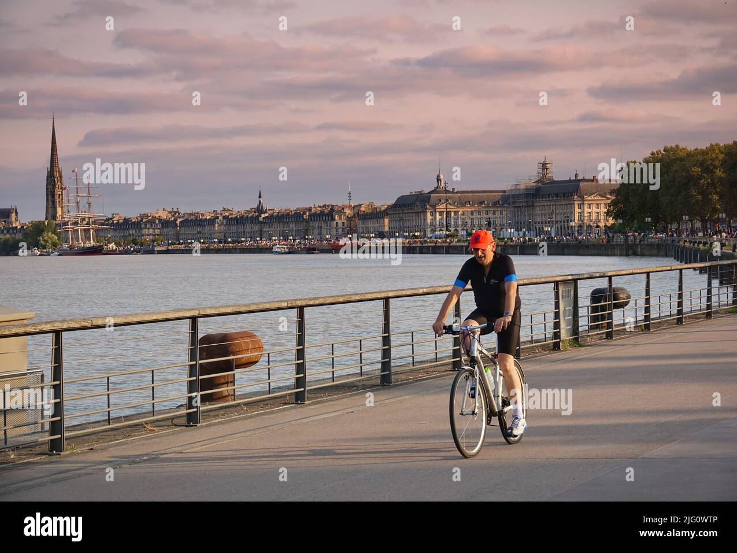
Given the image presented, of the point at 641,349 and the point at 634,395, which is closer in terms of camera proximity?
the point at 634,395

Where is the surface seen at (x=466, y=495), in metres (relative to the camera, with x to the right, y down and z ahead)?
(0.67, 1.49, 7.10)

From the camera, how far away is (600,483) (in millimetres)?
7259

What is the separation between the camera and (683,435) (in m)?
9.05

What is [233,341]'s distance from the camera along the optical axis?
12.2m

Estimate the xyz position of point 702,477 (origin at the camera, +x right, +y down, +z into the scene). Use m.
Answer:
(2.33, 1.40, 7.28)

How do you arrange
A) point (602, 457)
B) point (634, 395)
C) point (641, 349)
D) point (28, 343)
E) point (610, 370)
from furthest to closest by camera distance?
point (28, 343) → point (641, 349) → point (610, 370) → point (634, 395) → point (602, 457)

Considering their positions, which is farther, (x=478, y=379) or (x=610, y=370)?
(x=610, y=370)

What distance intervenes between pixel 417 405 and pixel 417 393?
970 mm

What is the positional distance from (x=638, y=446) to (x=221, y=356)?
5.83 meters

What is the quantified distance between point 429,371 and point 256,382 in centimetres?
337

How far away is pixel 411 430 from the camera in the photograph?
32.1 feet

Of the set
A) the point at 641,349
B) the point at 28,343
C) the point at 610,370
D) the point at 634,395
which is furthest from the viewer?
the point at 28,343

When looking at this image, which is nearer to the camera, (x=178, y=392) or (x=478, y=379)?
(x=478, y=379)

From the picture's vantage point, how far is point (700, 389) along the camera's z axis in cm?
1193

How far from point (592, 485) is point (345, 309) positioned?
45942 mm

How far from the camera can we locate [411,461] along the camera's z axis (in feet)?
27.3

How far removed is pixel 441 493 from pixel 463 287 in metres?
2.37

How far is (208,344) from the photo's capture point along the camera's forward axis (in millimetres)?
12613

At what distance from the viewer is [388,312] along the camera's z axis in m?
13.1

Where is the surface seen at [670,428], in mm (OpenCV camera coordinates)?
(2745, 1378, 9456)

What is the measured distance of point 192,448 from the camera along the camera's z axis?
914cm
